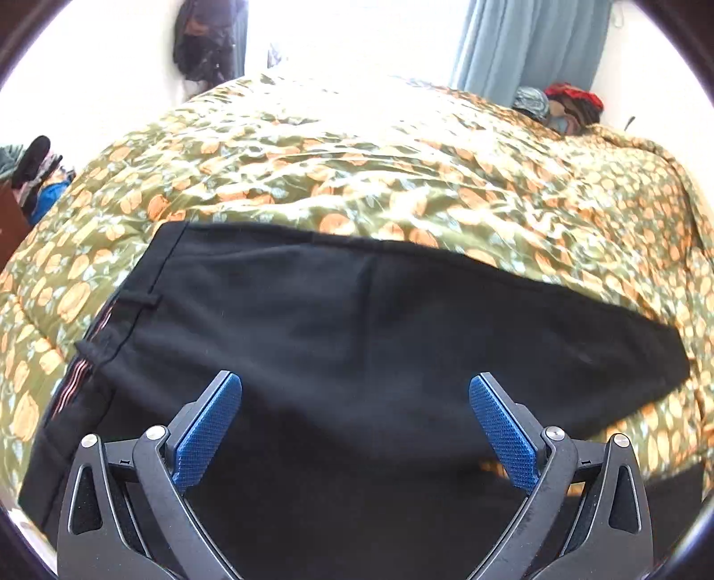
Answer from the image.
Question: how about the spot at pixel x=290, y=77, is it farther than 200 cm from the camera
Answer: no

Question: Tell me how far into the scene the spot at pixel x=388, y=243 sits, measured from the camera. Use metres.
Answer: Looks like 0.265 m.

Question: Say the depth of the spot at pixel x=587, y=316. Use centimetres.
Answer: I'd estimate 25.5 cm.

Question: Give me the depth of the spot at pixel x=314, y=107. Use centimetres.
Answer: Approximately 55.9 cm.

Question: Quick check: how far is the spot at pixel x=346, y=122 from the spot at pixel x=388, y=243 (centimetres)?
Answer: Approximately 39.4 cm.

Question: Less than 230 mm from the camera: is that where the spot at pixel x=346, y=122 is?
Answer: no

